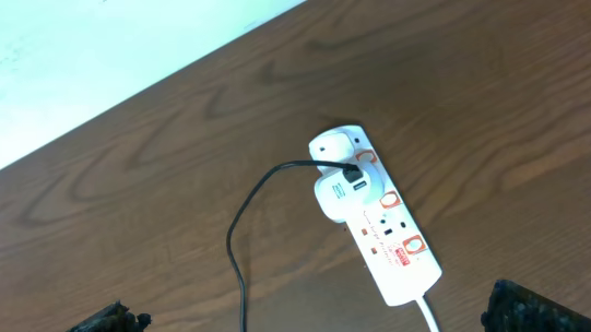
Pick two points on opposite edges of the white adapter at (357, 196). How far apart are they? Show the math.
True size ~ 20.8 cm
Endpoints: (322, 133), (415, 298)
Apparent size = sqrt((415 - 322)**2 + (298 - 133)**2) = 189 px
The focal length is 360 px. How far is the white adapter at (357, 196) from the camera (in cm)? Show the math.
Distance from the camera = focal length * true size / apparent size = 360 * 20.8 / 189 = 39.6 cm
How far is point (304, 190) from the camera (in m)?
0.438
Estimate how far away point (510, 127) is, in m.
0.400
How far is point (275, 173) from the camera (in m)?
0.453
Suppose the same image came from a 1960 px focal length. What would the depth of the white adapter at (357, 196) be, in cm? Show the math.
Distance from the camera = focal length * true size / apparent size = 1960 * 20.8 / 189 = 215.7 cm
